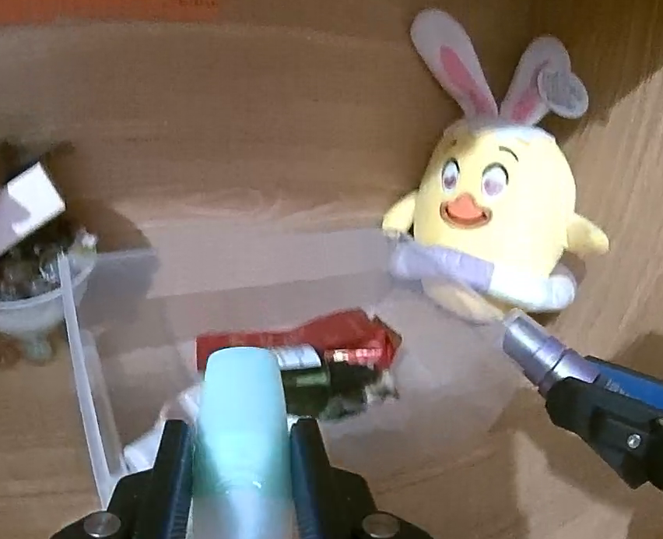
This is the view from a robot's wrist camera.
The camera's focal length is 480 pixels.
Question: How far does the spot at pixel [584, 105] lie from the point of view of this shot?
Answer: About 38.5cm

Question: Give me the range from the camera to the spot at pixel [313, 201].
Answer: About 44.0cm

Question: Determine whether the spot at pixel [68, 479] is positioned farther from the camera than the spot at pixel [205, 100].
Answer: No

